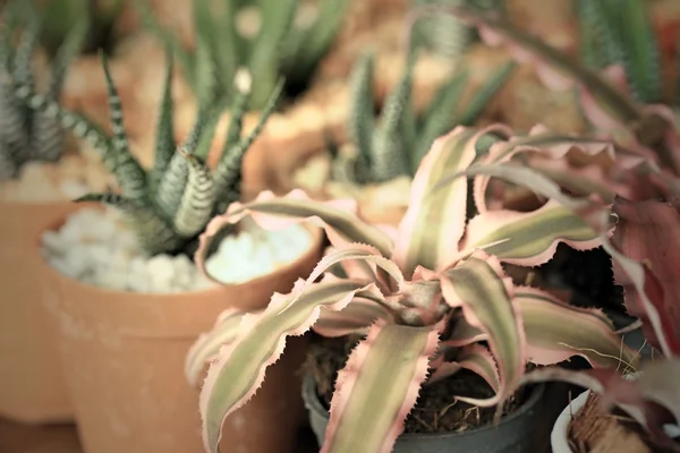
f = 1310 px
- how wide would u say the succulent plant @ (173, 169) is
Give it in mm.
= 75
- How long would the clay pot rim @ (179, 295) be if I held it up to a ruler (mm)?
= 87
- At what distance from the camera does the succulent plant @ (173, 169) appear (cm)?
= 40.5
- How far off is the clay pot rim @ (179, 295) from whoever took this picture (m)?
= 0.390
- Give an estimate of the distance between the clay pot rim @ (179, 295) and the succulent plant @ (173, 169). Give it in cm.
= 4.1
